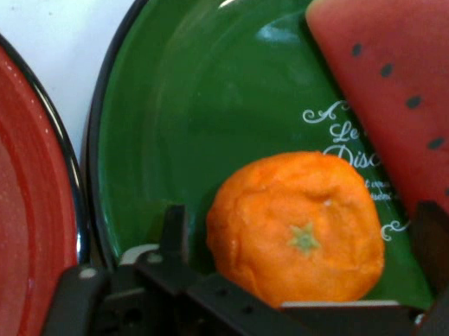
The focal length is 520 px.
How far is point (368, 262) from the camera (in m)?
0.170
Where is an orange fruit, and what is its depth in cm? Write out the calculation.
Location: (294, 225)
Opposite edges: (207, 235), (379, 222)
Apparent size = sqrt((379 - 207)^2 + (235 - 222)^2) = 172 px
Real size ≈ 5.9 cm
Distance = focal length * real size / apparent size = 520 * 5.9 / 172 = 17.8 cm
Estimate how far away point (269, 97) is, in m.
0.229
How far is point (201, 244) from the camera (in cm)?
21.2
